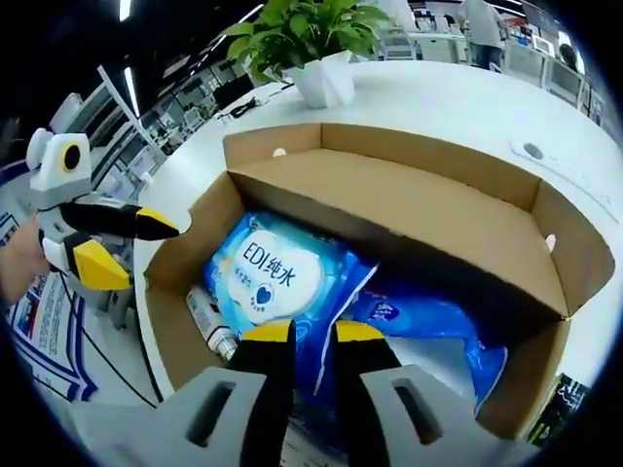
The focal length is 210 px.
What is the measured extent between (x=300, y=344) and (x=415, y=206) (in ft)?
0.378

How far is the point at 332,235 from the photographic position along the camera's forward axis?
14.1 centimetres

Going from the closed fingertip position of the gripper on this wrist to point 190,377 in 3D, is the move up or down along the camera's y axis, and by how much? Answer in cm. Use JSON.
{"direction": "down", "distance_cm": 5.1}

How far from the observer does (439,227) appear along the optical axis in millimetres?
91

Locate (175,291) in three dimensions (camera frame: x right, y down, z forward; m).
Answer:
(-0.160, 0.072, 0.193)

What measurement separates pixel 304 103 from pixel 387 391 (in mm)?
642

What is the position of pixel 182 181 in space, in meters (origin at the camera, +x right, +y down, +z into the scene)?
(-0.430, -0.160, 0.568)

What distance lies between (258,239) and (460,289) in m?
0.176

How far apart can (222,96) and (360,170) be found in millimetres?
2761

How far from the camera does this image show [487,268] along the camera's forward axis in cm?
6.2

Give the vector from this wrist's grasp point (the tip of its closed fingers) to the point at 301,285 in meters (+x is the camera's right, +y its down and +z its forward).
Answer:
(-0.019, -0.016, 0.014)

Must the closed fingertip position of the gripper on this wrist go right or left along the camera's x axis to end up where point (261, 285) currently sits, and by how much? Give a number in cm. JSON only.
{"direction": "left", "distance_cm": 5.3}

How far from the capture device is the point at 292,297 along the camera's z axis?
14.0 centimetres

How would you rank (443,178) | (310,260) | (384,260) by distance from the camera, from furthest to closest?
(443,178), (310,260), (384,260)

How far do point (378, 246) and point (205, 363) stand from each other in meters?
0.164

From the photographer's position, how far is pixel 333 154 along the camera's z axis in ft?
0.827

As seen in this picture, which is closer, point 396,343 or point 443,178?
point 396,343

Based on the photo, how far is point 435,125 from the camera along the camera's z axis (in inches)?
10.20

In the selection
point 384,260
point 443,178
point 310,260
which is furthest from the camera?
point 443,178

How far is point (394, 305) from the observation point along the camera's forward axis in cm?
10.5

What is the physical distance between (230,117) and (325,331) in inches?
38.00

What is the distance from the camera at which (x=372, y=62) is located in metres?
0.656

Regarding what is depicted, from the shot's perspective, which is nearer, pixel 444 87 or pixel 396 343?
pixel 396 343

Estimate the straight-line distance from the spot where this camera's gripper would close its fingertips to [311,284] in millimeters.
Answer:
23

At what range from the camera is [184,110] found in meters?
4.353

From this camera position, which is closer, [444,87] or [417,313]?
[417,313]

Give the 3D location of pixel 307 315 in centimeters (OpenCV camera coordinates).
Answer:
(-0.4, 5.8, 13.0)
